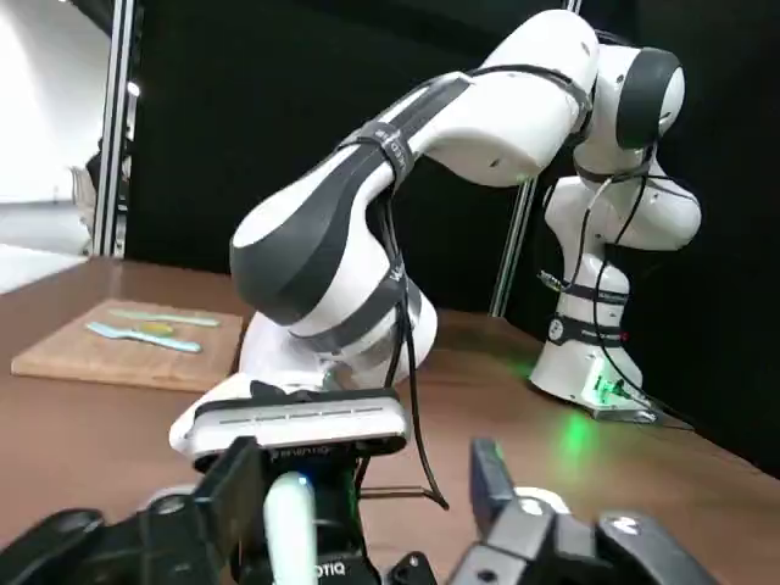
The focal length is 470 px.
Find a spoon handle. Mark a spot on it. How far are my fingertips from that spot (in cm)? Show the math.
Where the fingertips would meet: at (367, 452), depth ≈ 15.6 cm
Spoon handle: at (289, 524), depth ≈ 21.1 cm
Ahead = object depth - fingertip depth = 21.1 - 15.6 = 5.5 cm
Right of the fingertips ≈ -3.8 cm
Down from the fingertips ≈ 5.1 cm
Total distance = √(ahead² + right² + down²) = √(5.5² + (-3.8)² + 5.1²) = 8.4 cm
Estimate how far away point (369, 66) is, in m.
1.122
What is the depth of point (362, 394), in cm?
26.3
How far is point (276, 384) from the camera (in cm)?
31.9
